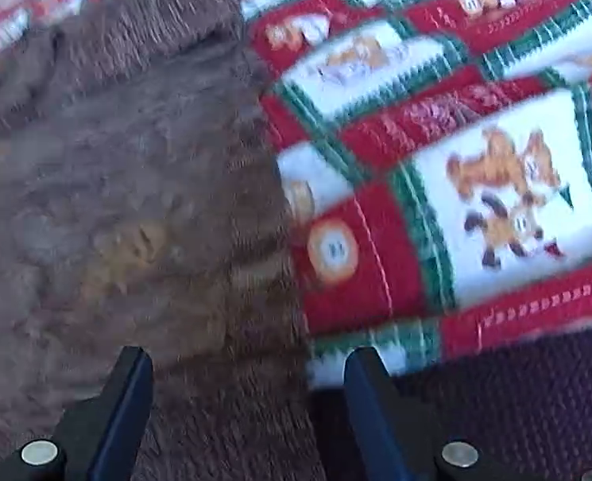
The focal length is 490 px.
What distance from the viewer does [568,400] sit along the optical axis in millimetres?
142

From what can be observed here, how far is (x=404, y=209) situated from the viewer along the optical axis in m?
0.17

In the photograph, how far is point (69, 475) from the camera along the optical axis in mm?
67

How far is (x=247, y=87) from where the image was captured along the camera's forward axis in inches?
11.25

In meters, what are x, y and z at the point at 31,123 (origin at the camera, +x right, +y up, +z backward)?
(-0.216, 0.097, -0.353)

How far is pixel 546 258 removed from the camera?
6.37 inches

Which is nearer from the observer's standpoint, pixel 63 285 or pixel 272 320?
pixel 272 320

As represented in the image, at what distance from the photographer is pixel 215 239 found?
193 mm

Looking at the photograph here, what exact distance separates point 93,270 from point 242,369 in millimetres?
109

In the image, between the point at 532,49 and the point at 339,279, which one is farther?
the point at 532,49

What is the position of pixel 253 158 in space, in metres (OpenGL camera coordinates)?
(-0.019, 0.036, -0.214)

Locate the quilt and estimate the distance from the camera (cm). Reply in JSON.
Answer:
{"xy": [517, 178], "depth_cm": 16.6}

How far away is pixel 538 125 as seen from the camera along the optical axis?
0.545 feet

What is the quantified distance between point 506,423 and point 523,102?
0.383 feet

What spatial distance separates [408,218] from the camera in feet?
0.54

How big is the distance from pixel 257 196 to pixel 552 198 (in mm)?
116

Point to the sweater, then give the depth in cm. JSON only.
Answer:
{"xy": [80, 226], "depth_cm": 26.2}

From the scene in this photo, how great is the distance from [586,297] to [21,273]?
284 mm

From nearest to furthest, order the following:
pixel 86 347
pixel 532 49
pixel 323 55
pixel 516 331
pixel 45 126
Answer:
pixel 516 331 → pixel 86 347 → pixel 532 49 → pixel 323 55 → pixel 45 126
